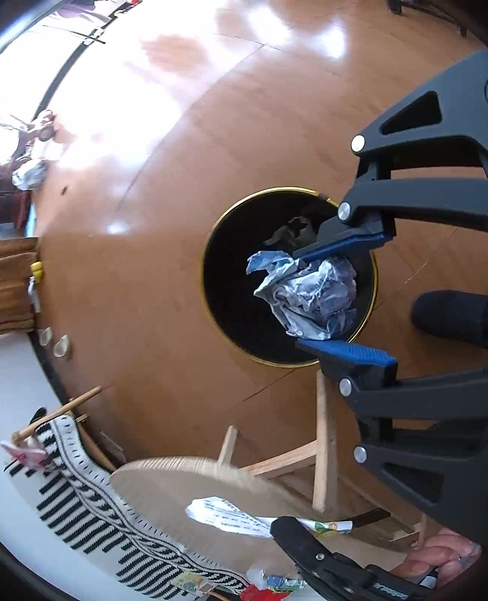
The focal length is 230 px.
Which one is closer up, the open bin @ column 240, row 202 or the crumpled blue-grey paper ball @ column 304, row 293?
crumpled blue-grey paper ball

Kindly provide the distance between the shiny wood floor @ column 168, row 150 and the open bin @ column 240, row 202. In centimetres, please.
51.9

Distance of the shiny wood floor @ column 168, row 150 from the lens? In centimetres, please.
59.2

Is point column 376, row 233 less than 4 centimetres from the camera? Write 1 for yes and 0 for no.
0

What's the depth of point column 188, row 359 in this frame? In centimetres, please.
71.1

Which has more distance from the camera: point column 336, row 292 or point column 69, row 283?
point column 69, row 283

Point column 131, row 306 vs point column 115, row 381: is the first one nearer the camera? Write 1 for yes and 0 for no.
1

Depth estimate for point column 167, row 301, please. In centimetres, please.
69.5

